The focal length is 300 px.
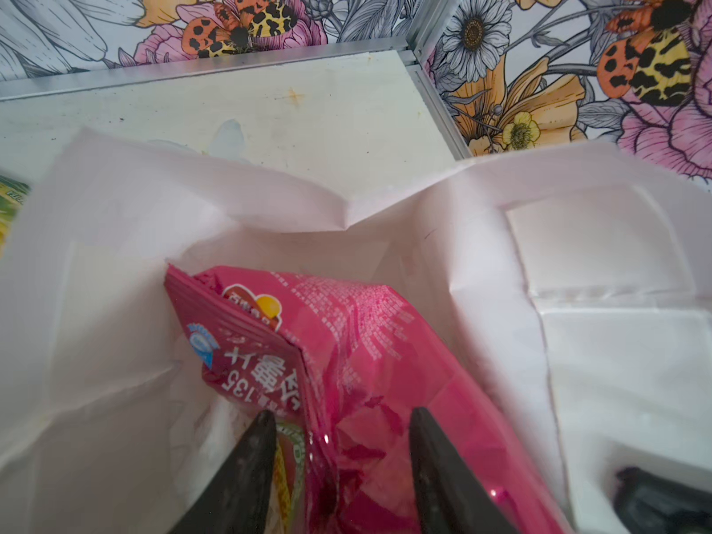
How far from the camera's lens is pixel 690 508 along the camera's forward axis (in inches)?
3.60

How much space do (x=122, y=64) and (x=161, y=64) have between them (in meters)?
0.04

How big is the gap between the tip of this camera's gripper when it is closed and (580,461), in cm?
8.0

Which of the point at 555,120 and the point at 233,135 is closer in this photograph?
the point at 233,135

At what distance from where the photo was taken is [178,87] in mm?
350

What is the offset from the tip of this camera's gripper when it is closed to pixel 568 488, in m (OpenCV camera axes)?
(0.075, 0.021, 0.010)

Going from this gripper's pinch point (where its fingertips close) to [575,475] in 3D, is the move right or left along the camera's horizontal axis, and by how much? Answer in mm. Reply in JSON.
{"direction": "right", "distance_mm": 77}

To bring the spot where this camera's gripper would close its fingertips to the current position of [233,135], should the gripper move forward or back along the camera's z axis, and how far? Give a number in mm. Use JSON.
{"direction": "forward", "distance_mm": 260}

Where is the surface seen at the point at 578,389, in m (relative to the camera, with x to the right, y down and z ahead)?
(0.075, 0.039, 0.106)

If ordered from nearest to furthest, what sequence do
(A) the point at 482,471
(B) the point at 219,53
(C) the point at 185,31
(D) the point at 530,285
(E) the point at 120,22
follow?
1. (A) the point at 482,471
2. (D) the point at 530,285
3. (E) the point at 120,22
4. (C) the point at 185,31
5. (B) the point at 219,53

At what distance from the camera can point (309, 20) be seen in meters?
0.42

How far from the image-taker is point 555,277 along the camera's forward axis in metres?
0.11

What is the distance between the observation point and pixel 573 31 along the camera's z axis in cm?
36.3

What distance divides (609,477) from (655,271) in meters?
0.06

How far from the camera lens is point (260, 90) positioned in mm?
385

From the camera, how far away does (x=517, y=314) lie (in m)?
0.11

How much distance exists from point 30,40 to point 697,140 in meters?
0.69

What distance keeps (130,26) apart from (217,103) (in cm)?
11.0

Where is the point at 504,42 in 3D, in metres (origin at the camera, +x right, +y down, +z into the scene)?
(0.214, -0.303, 0.433)

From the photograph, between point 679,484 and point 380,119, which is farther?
point 380,119

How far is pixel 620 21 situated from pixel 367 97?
29.1 cm

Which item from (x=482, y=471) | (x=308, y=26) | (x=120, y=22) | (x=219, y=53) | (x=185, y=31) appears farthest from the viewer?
(x=308, y=26)

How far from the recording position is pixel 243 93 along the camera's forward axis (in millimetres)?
375

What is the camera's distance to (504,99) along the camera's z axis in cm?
46.2

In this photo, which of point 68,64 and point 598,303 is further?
point 68,64

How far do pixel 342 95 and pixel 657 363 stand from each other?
0.43 meters

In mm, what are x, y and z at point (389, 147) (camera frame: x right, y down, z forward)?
(47, -161, 427)
